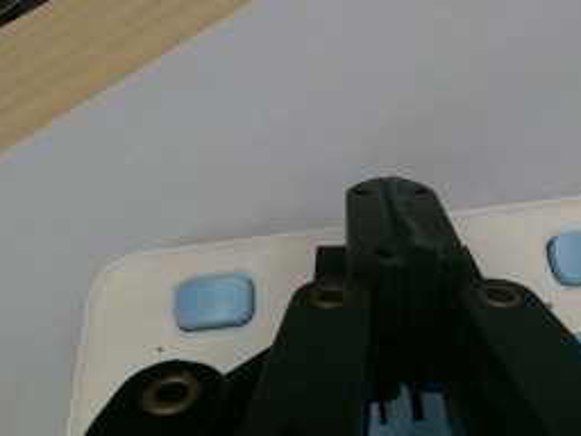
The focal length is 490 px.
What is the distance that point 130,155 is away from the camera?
0.179m

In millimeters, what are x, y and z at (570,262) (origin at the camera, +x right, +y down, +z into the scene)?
(60, 9, 99)

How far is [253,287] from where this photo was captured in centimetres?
11.4

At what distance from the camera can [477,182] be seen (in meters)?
0.145

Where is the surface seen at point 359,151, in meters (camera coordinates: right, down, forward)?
(0.023, -0.022, 0.160)

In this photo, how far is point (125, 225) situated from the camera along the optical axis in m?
0.166

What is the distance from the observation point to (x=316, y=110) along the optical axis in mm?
171

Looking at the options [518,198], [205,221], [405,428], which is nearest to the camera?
[405,428]

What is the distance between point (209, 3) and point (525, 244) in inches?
7.67

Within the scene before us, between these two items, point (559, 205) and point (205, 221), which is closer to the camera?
point (559, 205)

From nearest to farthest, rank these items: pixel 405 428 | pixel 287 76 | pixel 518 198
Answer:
1. pixel 405 428
2. pixel 518 198
3. pixel 287 76

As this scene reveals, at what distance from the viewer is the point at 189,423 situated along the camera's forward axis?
0.183 feet

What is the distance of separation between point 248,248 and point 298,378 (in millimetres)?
63

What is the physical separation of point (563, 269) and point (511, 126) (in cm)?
6.8

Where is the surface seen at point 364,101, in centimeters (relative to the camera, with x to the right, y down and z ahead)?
(2.6, -4.0, 16.8)

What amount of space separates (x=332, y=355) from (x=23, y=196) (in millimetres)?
155

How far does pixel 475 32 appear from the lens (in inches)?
6.74

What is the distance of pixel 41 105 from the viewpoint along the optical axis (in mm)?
231

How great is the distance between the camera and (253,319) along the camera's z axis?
11.1cm

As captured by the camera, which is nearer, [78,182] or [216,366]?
[216,366]

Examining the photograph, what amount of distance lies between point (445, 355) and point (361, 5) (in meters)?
0.153

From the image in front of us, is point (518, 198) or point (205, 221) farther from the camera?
point (205, 221)

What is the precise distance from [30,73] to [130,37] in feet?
0.158
